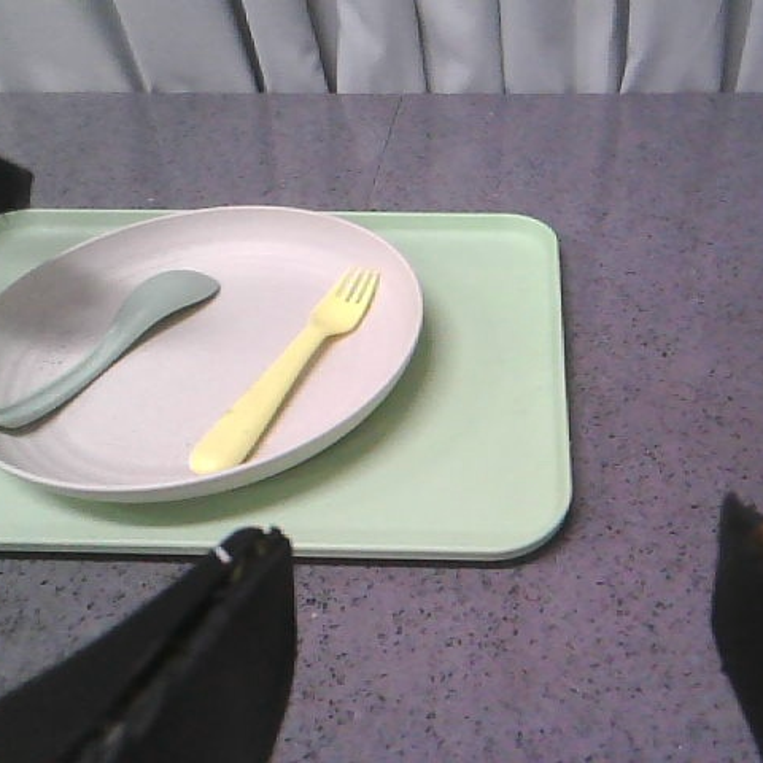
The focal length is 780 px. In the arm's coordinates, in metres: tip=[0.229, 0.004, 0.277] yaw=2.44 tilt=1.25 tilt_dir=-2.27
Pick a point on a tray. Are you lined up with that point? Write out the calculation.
Tray: pixel (453, 472)
Where the gripper would land, going straight down: below the picture
Error right in the picture ≈ -0.025 m
Error up in the picture ≈ 0.175 m
Picture right, in the arm's axes = (cos(yaw), sin(yaw)) = (cos(2.44), sin(2.44)) = (-0.764, 0.645)
Picture up, in the arm's axes = (-sin(yaw), cos(yaw)) = (-0.645, -0.764)
Move = error right × picture right + error up × picture up = -0.025 × (-0.764, 0.645) + 0.175 × (-0.645, -0.764) = (-0.094, -0.150) m
New position = tip + move = (0.229, 0.004) + (-0.094, -0.150) = (0.135, -0.146) m
Length of the move = √((-0.094)² + (-0.150)²) = 0.177 m
Lined up (within 0.02 m)? 0.177 ≥ 0.02, so no
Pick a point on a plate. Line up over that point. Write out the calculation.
Plate: pixel (118, 444)
Where the gripper would land, going straight down: below the picture
Error right in the picture ≈ -0.183 m
Error up in the picture ≈ 0.196 m
Picture right, in the arm's axes = (cos(yaw), sin(yaw)) = (cos(2.44), sin(2.44)) = (-0.764, 0.645)
Picture up, in the arm's axes = (-sin(yaw), cos(yaw)) = (-0.645, -0.764)
Move = error right × picture right + error up × picture up = -0.183 × (-0.764, 0.645) + 0.196 × (-0.645, -0.764) = (0.013, -0.268) m
New position = tip + move = (0.229, 0.004) + (0.013, -0.268) = (0.242, -0.264) m
Length of the move = √(0.013² + (-0.268)²) = 0.268 m
Already lined up (within 0.02 m)? 0.268 ≥ 0.02, so no
